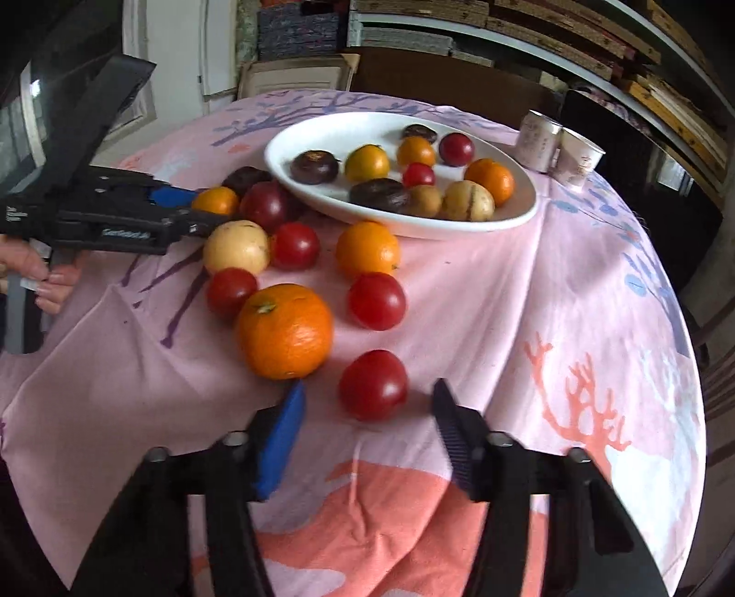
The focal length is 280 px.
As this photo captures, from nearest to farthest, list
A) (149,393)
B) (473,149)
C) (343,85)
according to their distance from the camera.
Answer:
(149,393)
(473,149)
(343,85)

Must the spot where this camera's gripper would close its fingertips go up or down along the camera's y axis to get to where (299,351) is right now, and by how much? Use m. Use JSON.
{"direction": "up", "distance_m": 0.021}

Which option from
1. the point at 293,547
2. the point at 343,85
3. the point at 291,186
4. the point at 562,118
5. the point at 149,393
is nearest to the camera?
the point at 293,547

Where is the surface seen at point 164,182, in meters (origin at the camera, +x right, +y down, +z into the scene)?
(-0.167, -0.107, 0.167)

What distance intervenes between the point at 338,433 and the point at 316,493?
0.096ft

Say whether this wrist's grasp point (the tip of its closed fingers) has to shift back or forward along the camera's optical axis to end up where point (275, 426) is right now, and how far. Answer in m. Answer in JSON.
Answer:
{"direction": "back", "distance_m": 0.044}

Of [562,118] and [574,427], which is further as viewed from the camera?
[562,118]

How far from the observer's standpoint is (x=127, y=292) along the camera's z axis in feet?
0.498

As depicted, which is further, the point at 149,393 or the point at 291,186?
the point at 291,186

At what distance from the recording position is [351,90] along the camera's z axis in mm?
976

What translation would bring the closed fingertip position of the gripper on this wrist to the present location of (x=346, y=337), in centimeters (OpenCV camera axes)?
(-1.3, -2.4, 1.7)

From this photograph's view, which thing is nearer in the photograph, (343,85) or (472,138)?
(472,138)

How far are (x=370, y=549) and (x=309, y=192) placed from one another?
191mm

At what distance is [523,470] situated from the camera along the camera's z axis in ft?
0.194

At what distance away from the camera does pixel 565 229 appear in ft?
0.772

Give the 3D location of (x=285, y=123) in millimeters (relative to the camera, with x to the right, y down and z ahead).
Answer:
(-133, -299, 358)

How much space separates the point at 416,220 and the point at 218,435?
5.99 inches

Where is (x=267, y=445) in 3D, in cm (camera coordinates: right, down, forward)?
(-3.1, 4.0, 7.6)

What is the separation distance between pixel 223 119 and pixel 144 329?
1.576ft

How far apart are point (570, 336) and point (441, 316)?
0.308ft

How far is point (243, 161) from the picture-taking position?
0.885 ft

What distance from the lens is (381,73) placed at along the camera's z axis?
2.910ft

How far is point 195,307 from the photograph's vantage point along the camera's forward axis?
0.151m

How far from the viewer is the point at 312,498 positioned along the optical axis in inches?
3.81

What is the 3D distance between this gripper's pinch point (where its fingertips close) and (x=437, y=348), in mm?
42

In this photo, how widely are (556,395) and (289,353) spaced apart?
142 millimetres

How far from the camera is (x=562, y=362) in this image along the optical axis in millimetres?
142
